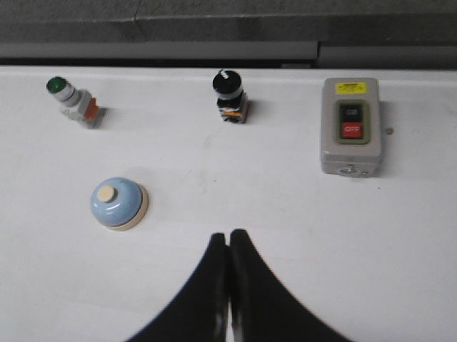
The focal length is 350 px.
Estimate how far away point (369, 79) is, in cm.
38.3
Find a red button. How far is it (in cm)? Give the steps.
Location: (351, 130)
Endpoints: (342, 130), (361, 130)
Size in pixels = 361 - 342 = 19 px
Real size ≈ 1.8 cm
Distance from the camera = focal length * real size / size in pixels = 350 * 1.8 / 19 = 33.2 cm
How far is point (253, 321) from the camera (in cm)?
6.6
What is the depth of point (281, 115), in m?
0.442
